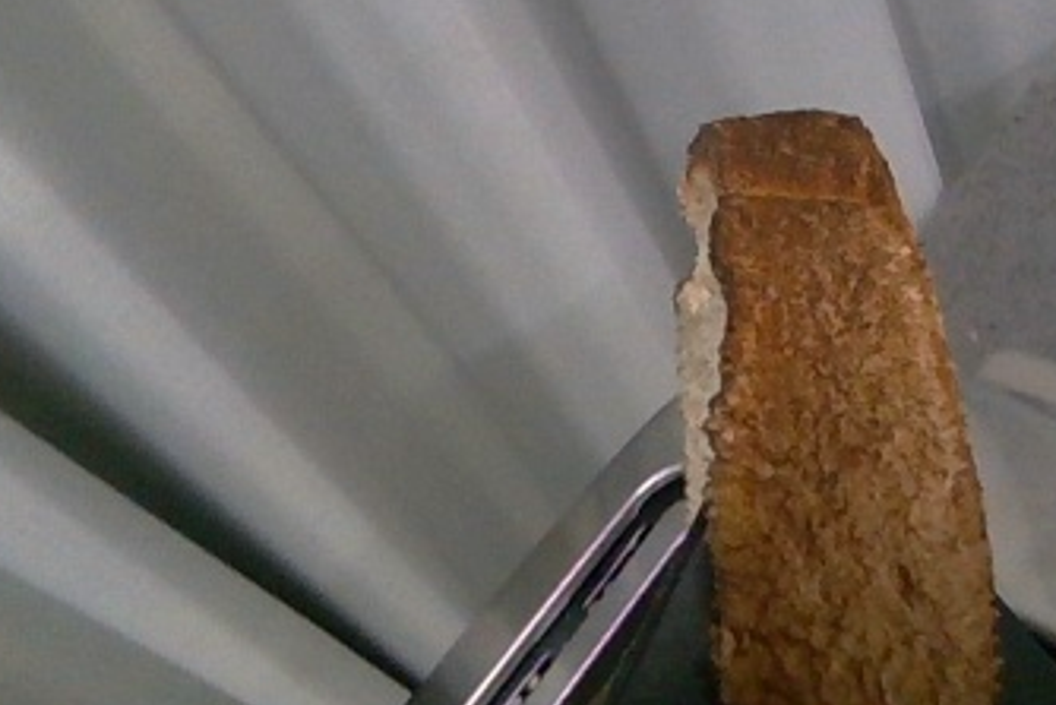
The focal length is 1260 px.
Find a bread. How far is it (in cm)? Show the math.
Location: (833, 475)
Edge pixels: (708, 544), (980, 505)
Size in pixels = √((980 − 708)² + (544 − 505)²) = 275 px
Actual size ≈ 1.7 cm
Distance from the camera = focal length × actual size / size in pixels = 1260 × 1.7 / 275 = 7.8 cm
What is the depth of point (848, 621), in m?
0.07
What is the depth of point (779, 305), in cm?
8.4
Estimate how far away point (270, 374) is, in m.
0.36
